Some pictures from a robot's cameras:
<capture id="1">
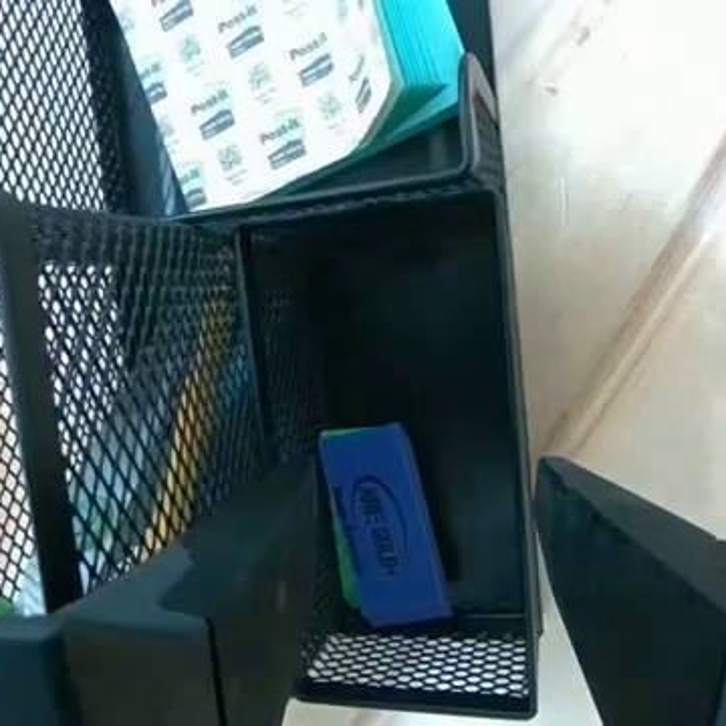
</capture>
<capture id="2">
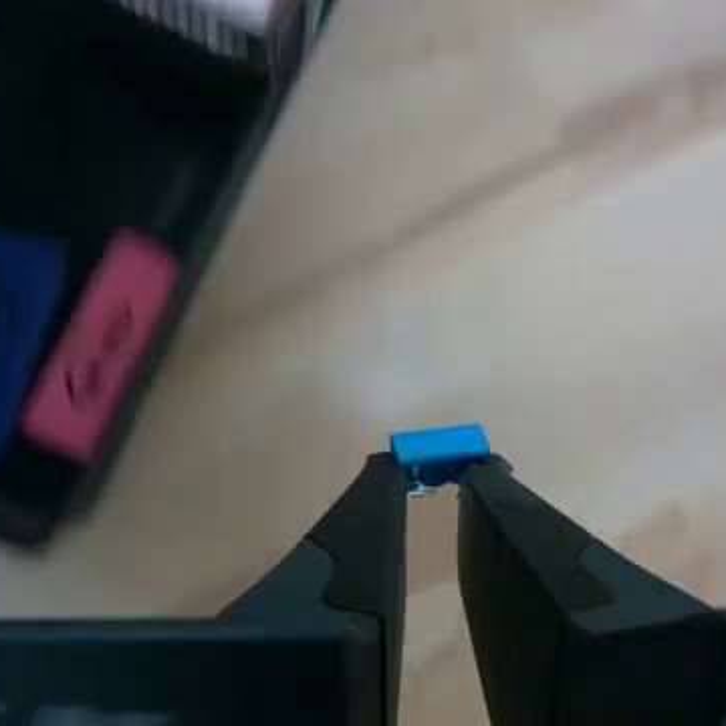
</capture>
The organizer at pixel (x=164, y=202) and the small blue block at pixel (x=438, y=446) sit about 9cm from each other.
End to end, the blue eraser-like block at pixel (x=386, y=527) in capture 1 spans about 5cm.
